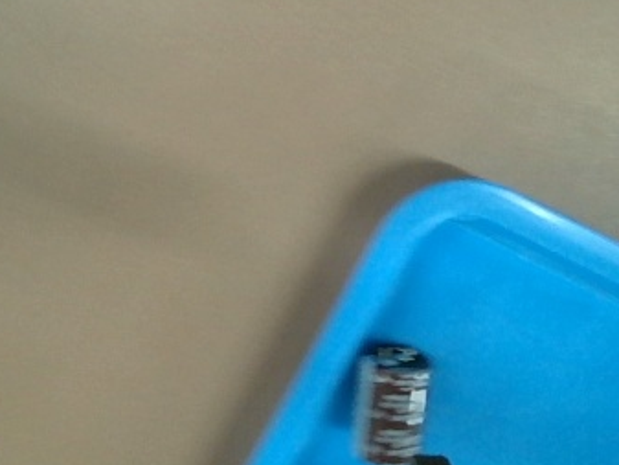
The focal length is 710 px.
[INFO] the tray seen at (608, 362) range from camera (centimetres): 32.2
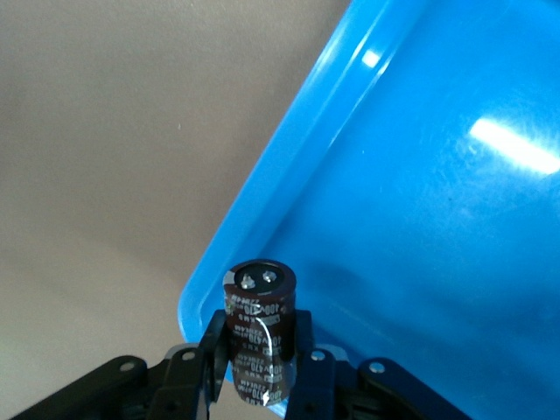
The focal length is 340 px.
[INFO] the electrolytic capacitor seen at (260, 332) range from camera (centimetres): 13.5
